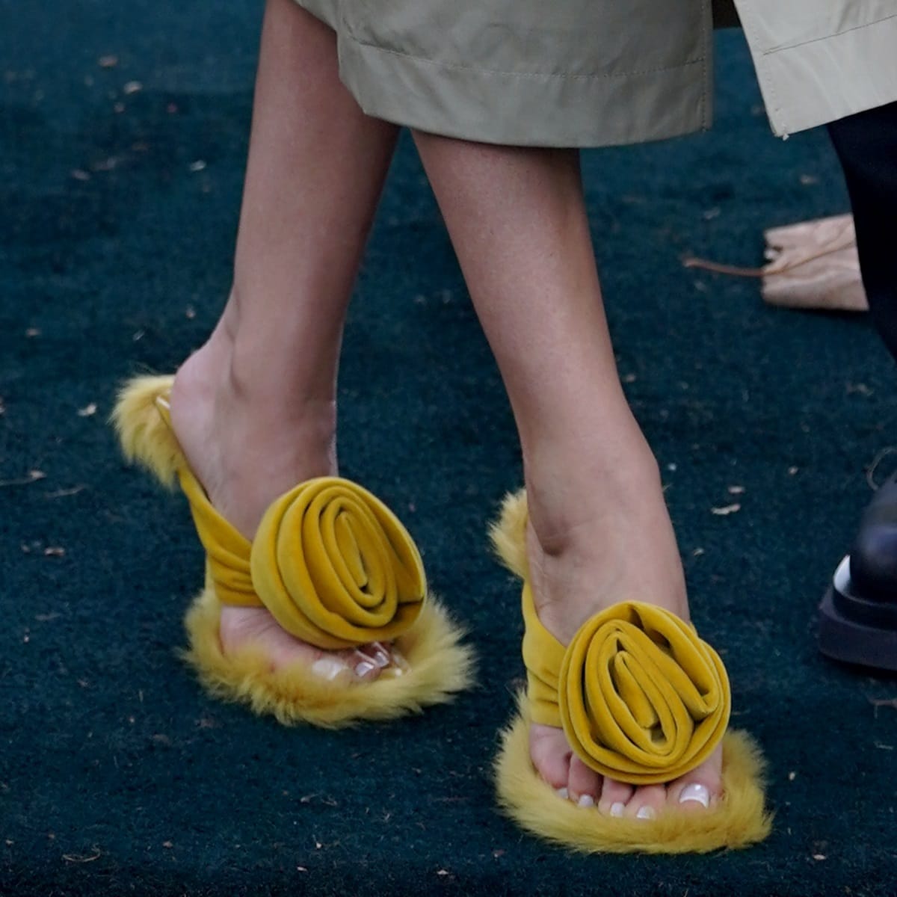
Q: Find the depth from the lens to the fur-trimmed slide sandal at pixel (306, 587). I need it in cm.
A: 120.6 centimeters
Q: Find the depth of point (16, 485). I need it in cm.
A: 148.0 centimeters
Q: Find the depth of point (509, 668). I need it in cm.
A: 127.6 centimeters
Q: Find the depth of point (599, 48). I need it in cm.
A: 106.3 centimeters
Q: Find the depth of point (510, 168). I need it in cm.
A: 110.0 centimeters
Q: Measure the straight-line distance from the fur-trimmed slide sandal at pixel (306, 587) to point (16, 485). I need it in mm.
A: 347 millimeters
